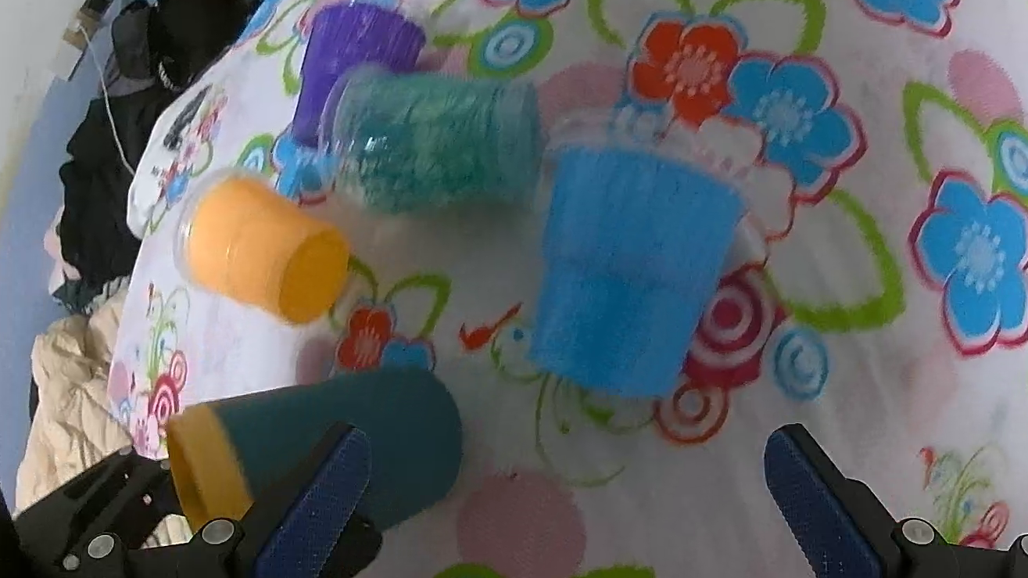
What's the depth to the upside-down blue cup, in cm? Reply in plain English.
I'd say 13.9 centimetres.
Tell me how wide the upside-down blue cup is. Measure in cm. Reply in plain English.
I'd say 5.7 centimetres.
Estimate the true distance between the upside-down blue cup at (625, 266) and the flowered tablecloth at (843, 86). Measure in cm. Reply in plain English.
Around 15.6 centimetres, point to point.
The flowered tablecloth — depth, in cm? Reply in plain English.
It's about 18.8 centimetres away.
